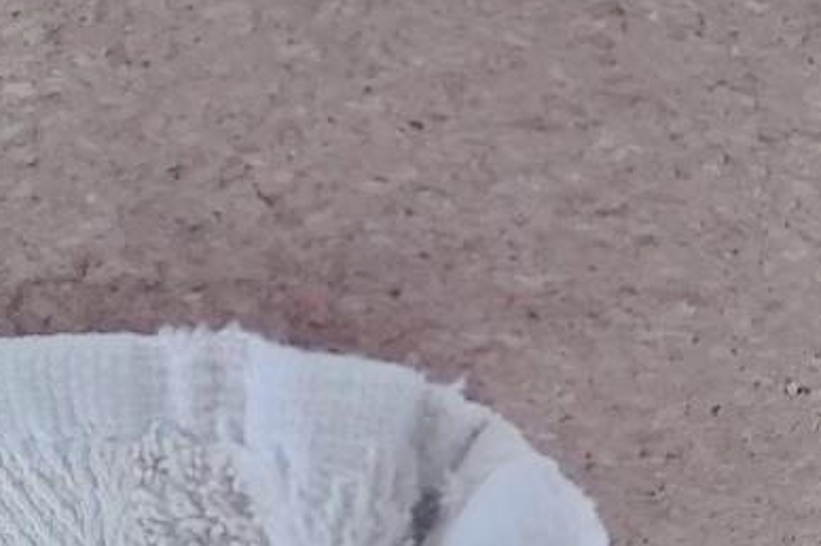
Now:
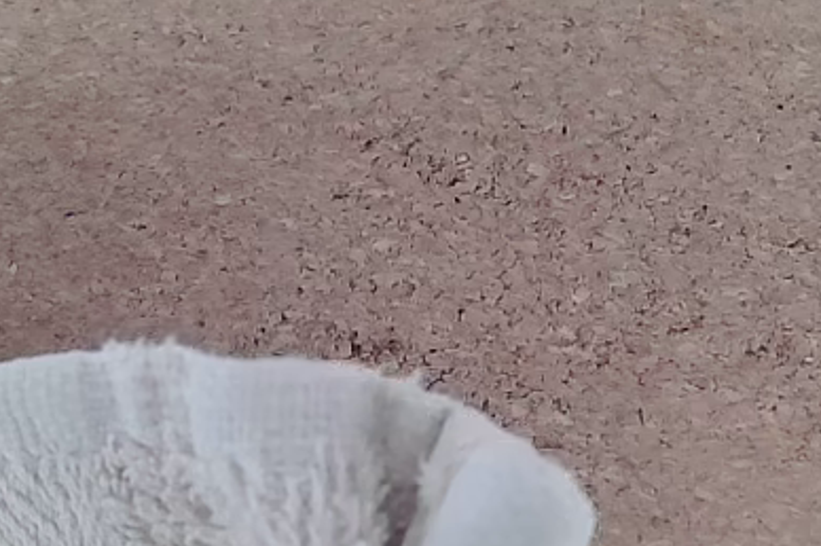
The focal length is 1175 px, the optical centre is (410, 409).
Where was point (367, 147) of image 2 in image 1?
out of view
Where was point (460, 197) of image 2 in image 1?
out of view
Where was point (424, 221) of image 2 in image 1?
out of view
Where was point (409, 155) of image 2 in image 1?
out of view
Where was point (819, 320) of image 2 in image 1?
out of view
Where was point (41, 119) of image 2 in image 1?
out of view
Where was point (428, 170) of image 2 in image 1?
out of view
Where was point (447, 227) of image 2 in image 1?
out of view
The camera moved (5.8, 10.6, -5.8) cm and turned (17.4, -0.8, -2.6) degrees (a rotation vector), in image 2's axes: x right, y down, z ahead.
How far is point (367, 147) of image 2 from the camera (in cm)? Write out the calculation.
Same point in image 1: out of view, so can't triangulate
Depth by eye ≈ 14.7 cm
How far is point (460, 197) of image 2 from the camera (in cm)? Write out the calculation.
Same point in image 1: out of view, so can't triangulate
Depth by eye ≈ 14.6 cm
